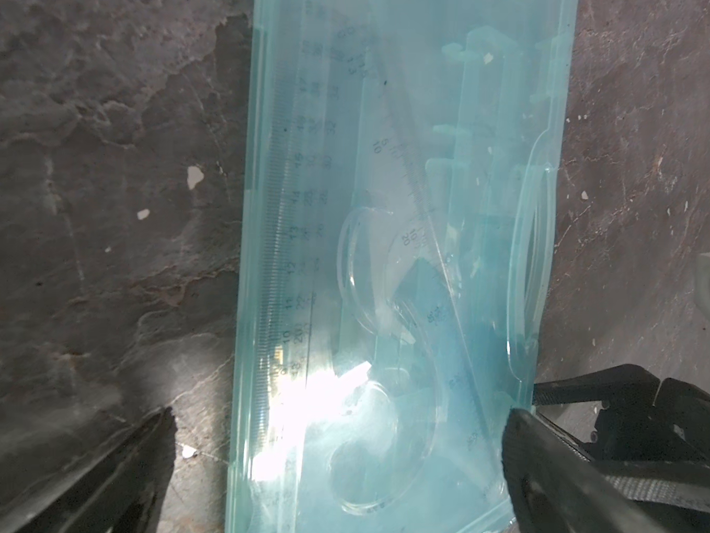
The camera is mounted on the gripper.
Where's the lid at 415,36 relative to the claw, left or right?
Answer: The answer is right.
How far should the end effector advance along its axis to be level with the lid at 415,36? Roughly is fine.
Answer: It's 9 centimetres.
